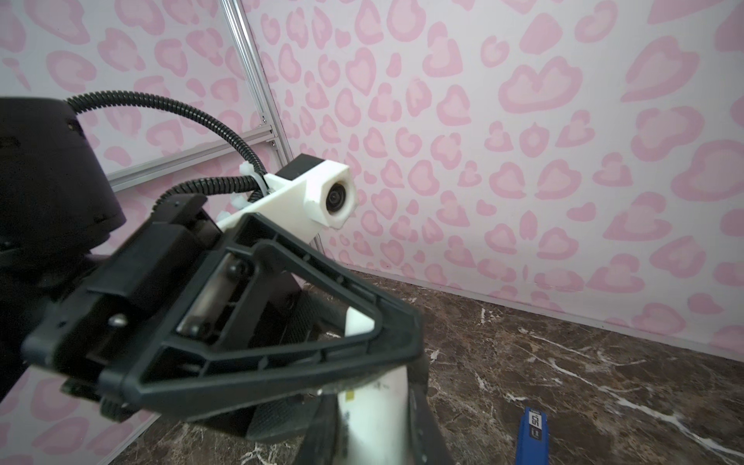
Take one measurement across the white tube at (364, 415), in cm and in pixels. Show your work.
Actual size ≈ 2.1 cm
Opposite edges: (340, 415), (408, 415)
Apparent size = 408 − 340 = 68 px
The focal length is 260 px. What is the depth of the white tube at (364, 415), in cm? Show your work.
Depth = focal length × actual size / apparent size = 260 × 2.1 / 68 = 8.0 cm
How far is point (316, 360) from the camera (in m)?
0.08
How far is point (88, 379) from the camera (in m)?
0.08
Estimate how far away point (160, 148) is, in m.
0.53
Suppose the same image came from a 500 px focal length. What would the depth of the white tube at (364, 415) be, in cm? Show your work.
Depth = focal length × actual size / apparent size = 500 × 2.1 / 68 = 15.4 cm
